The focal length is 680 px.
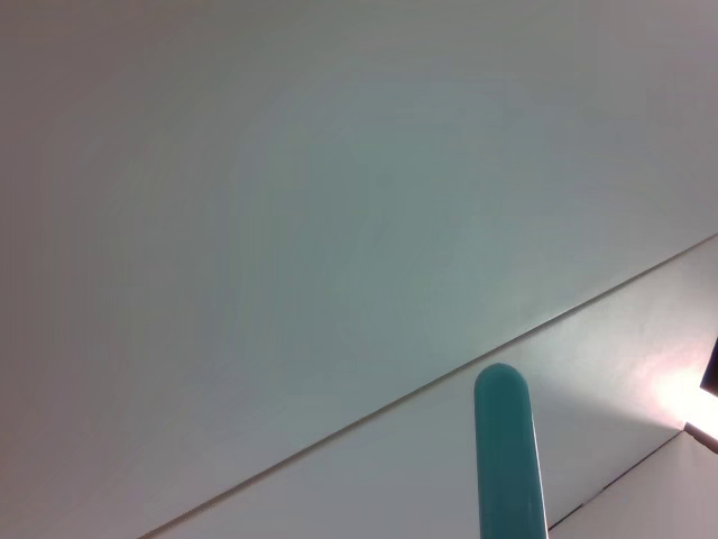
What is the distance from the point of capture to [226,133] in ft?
1.256

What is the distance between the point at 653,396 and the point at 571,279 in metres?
0.371

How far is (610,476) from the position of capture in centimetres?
97.7

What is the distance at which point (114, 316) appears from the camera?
395mm

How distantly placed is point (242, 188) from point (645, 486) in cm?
84.5

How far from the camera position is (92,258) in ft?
1.225

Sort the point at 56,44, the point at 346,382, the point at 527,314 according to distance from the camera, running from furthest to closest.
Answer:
1. the point at 527,314
2. the point at 346,382
3. the point at 56,44

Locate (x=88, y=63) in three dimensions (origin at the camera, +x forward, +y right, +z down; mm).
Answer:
(333, -127, -101)

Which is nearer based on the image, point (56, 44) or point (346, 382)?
point (56, 44)

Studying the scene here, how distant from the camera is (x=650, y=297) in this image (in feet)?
2.557

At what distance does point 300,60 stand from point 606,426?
26.98 inches

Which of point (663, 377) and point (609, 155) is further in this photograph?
point (663, 377)

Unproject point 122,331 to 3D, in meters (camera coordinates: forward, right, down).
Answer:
(0.402, -0.134, 0.035)

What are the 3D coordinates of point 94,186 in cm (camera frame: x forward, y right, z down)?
(35.8, -13.3, -4.5)

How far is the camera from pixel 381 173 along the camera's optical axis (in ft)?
1.502

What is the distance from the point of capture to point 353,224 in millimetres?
464

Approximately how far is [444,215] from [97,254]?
0.826 ft

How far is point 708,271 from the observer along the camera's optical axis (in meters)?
0.843

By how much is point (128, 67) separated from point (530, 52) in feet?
0.917

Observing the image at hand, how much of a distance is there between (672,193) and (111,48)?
570mm

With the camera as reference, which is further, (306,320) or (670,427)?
(670,427)

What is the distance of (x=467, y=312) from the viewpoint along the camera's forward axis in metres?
0.587

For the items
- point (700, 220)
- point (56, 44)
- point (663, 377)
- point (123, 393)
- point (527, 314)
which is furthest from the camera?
point (663, 377)
